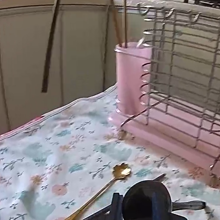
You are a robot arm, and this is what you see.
Input: How far into the scene is the floral cloth at 18,177, counting from the camera? Tell me briefly.
Output: 12.3 inches, roughly.
Input: Camera-to-surface at 99,205 range? Tell me briefly.
Output: I'd say 10.7 inches.
Input: What's the camera depth reading for the black spoon at 140,207? Tell me briefly.
Output: 4.6 inches or so.
Input: Give me the direct distance from the pink cups at 132,74 to the floral cloth at 18,177. Tell me briefly.
Output: That's roughly 9.7 inches.
Input: Depth-wise, how much farther is the surface at 129,76 than the surface at 44,189? Tell me briefly.
Output: Just about 3.6 inches.
Input: Which sits in front relative to the camera, the pink cups at 132,74 or the surface at 110,178? Tell me briefly.
Output: Should be the surface at 110,178.
Input: How far is the surface at 20,155 from me, looking through this camera? Tell me briefly.
Output: The camera is 14.2 inches from the surface at 20,155.
